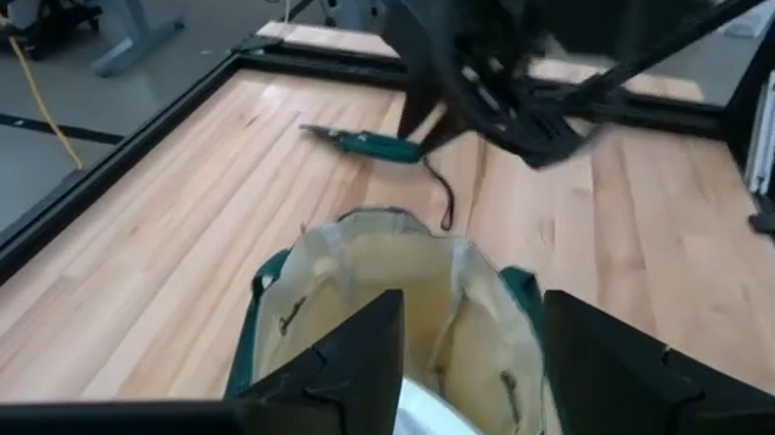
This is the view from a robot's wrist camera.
- In this image, how far are the gripper's fingertips from the green spray bottle at pixel 438,434? Give it in cm. Roughly is fine. Don't use digits.
- Nine centimetres.
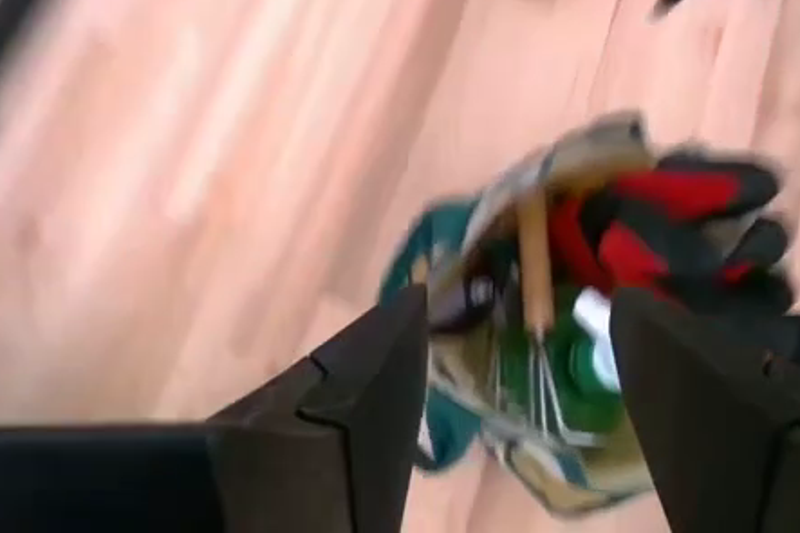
- In this image, how far are the gripper's fingertips from the fork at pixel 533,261? Give it in cm. Roughly is fine. Don't use digits.
- Sixteen centimetres.
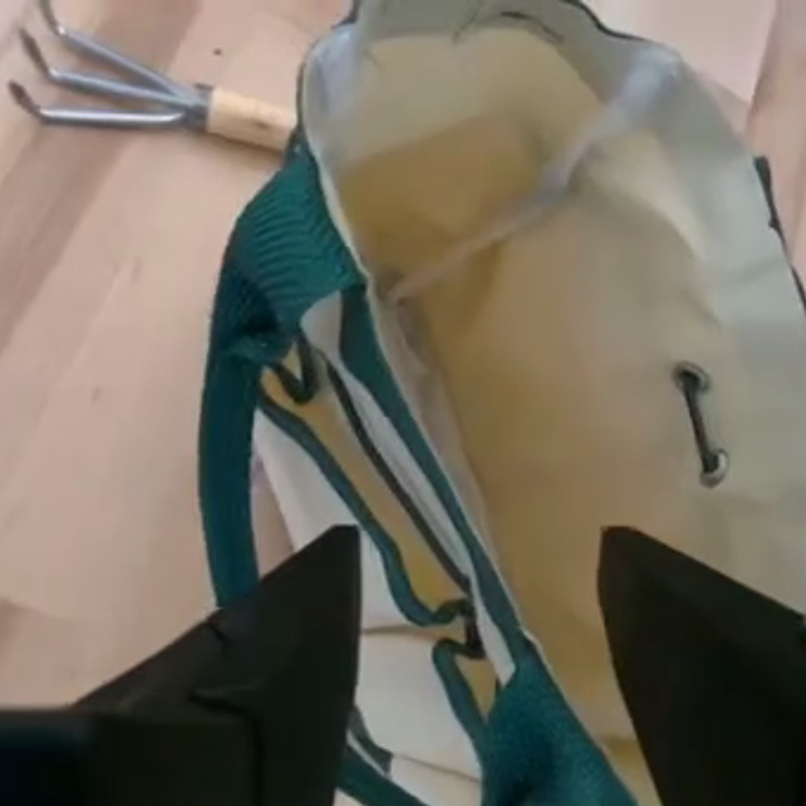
- In this image, how far are the gripper's fingertips from the fork at pixel 138,93? Give it in cm. Roughly is fine. Don't use digits.
- Twenty-five centimetres.
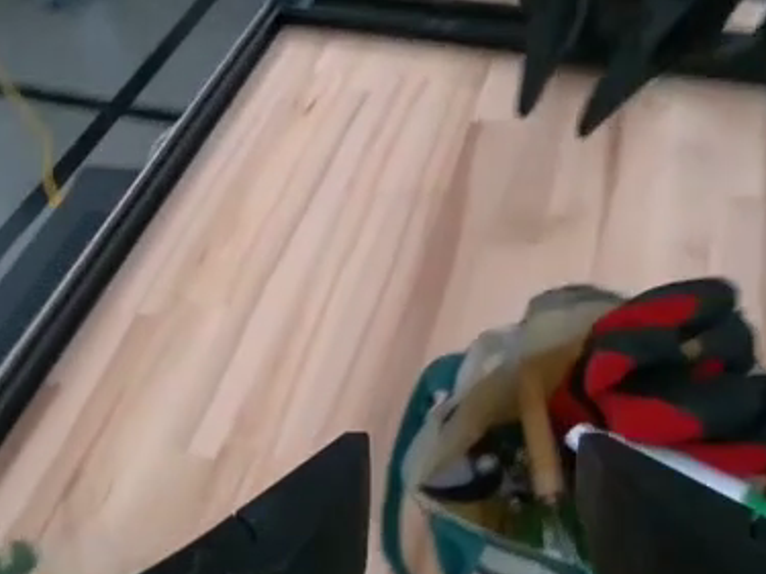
- In this image, how far are the gripper's fingertips from the wooden handle at pixel 538,434? Give it in cm. Roughly is fine. Don't use digits.
- Twenty-six centimetres.
